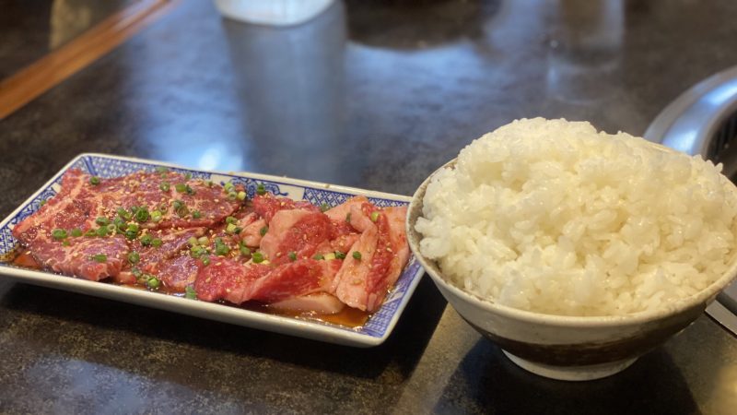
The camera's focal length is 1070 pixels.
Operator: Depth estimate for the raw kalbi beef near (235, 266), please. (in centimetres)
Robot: about 53.8 centimetres
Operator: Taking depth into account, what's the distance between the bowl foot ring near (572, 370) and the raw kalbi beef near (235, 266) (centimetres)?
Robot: about 17.5 centimetres
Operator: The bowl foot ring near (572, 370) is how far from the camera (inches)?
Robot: about 18.8 inches
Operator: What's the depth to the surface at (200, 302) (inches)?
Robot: about 20.2 inches
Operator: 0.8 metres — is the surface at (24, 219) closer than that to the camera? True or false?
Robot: true
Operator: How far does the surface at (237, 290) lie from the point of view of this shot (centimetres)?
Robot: about 52.4 centimetres
